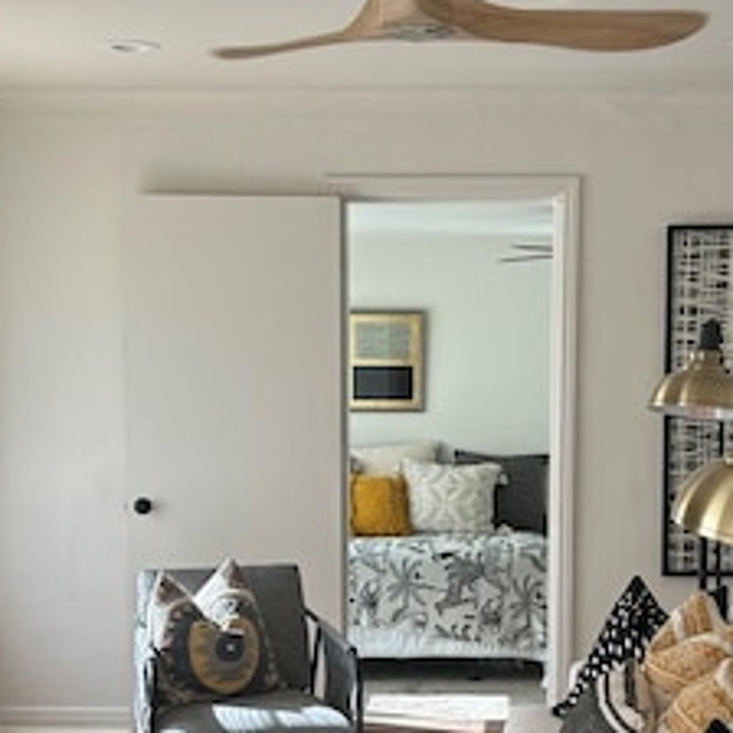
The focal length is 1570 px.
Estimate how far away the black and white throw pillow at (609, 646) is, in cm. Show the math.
Edge pixels: (645, 580), (557, 716)
True span: about 40.9 cm
Apparent span = sqrt((645 - 557)^2 + (716 - 580)^2) = 162 px
Depth = focal length * true span / apparent span = 1570 * 40.9 / 162 = 396.4 cm
